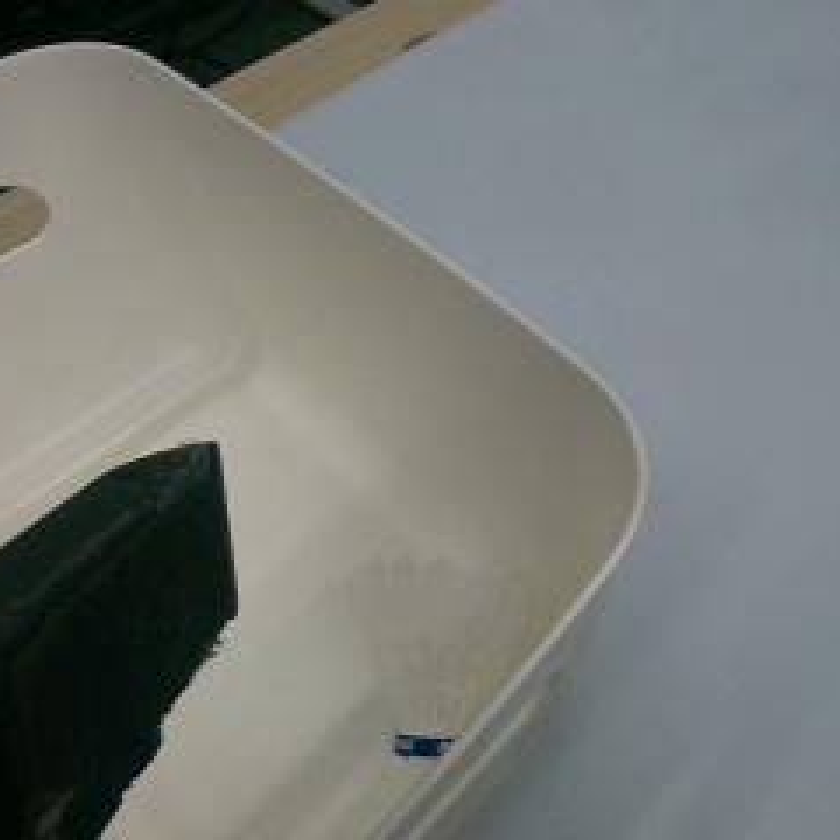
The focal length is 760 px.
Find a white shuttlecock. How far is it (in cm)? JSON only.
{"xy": [449, 610], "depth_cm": 29.7}
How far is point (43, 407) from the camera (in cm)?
32.0
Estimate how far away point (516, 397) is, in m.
0.21
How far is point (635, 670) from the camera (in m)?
0.29
